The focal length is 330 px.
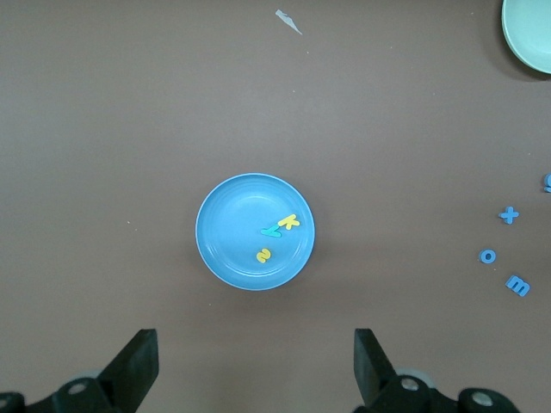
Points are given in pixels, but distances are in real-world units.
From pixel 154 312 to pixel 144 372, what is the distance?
1.653ft

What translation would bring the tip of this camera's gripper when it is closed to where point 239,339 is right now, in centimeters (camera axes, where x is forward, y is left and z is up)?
(43.6, 5.9, -17.1)

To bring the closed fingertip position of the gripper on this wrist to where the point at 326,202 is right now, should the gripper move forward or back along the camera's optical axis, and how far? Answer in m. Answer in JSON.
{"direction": "forward", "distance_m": 0.405}

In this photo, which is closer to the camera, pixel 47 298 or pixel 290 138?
pixel 290 138

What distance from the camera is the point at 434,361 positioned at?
59.9 cm

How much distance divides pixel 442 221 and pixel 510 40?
301 millimetres

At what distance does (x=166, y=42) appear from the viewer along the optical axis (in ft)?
1.778

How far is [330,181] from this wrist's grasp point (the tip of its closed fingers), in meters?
0.427

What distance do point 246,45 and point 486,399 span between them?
563mm

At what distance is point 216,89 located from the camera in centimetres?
55.0

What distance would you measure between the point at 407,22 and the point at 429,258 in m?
0.393

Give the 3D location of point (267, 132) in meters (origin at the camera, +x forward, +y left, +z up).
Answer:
(0.557, 0.018, 0.131)

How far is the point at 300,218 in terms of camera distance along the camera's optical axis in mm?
561

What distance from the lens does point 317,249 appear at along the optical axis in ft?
1.900

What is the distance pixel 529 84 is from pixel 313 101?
0.355 m

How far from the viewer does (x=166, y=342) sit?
1.976 ft

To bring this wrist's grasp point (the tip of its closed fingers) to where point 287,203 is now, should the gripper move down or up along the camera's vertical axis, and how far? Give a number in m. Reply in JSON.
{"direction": "up", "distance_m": 0.074}

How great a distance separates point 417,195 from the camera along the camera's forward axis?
0.566 metres

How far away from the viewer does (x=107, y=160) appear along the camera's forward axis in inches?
22.27

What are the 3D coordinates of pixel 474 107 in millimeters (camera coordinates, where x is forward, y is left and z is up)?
(547, -325, 171)

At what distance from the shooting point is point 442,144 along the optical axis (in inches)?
21.87

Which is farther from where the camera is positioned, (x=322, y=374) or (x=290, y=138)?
(x=322, y=374)

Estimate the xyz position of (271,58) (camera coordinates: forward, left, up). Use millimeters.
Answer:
(543, 11, 249)

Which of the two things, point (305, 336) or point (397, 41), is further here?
point (305, 336)

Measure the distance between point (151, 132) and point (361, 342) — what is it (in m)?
0.523
